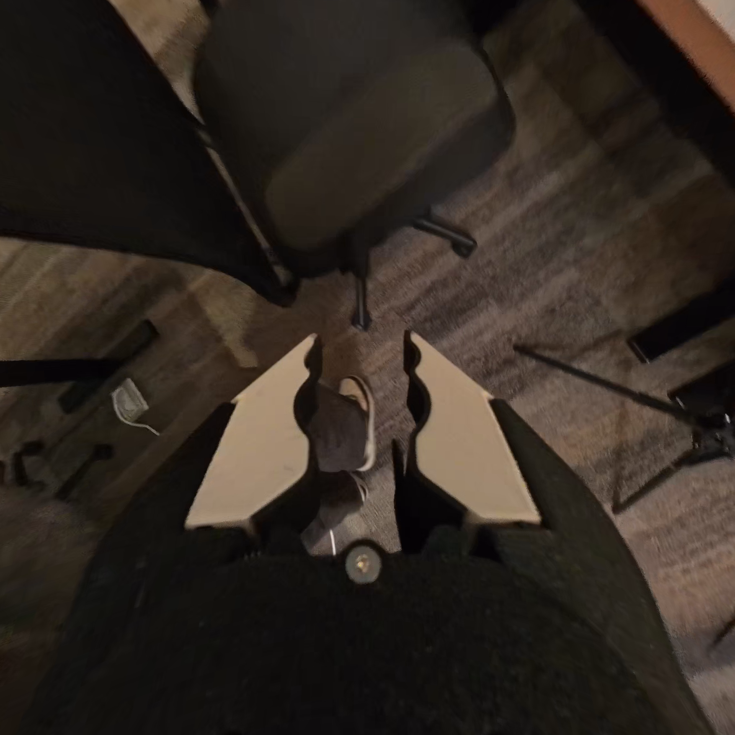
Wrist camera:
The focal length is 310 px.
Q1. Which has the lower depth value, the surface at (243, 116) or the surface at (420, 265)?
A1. The surface at (243, 116)

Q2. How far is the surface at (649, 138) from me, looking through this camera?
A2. 854 millimetres

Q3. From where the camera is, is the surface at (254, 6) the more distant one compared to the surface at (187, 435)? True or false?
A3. False

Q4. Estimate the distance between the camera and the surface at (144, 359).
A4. 1224 millimetres

